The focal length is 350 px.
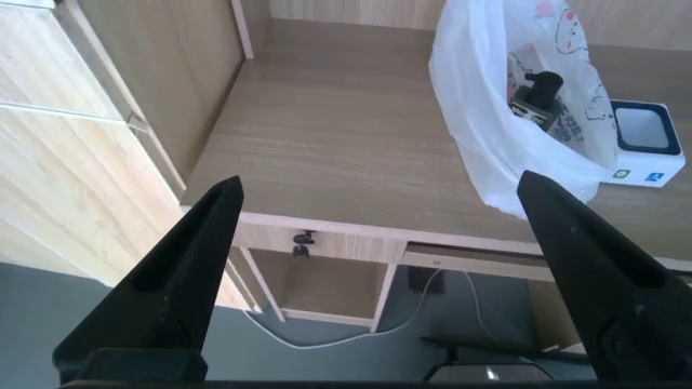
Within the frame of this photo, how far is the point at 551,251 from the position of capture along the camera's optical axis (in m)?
0.11

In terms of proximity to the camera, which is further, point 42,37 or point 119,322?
point 42,37

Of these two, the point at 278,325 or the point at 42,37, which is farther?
the point at 278,325

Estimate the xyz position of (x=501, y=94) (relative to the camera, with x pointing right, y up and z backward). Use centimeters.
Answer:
(18.2, 12.1, -40.7)

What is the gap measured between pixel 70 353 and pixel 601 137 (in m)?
0.47

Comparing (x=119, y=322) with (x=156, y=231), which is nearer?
(x=119, y=322)

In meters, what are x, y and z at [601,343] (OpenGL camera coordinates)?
(0.063, -0.035, -0.086)

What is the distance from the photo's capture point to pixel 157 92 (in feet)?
1.39

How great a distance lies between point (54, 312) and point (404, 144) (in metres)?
1.19

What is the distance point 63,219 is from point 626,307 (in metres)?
0.81

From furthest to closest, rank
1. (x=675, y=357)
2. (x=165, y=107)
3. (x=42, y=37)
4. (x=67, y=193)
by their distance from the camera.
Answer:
(x=67, y=193), (x=165, y=107), (x=42, y=37), (x=675, y=357)

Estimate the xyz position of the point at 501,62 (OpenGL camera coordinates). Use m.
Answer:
(0.183, 0.159, -0.408)

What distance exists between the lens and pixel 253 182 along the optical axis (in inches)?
18.87

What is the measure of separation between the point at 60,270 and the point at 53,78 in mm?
902

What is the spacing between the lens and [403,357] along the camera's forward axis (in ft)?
3.21

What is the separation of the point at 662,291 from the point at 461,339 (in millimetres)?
1041

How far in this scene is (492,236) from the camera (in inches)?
17.49

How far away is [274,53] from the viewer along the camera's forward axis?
2.110ft

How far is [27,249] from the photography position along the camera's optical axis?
0.89 meters

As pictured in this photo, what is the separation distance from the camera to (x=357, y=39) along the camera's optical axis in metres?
0.68

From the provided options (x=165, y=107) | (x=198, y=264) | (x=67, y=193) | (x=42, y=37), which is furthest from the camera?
(x=67, y=193)

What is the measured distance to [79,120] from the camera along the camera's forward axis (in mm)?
401

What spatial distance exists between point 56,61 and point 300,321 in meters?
0.86
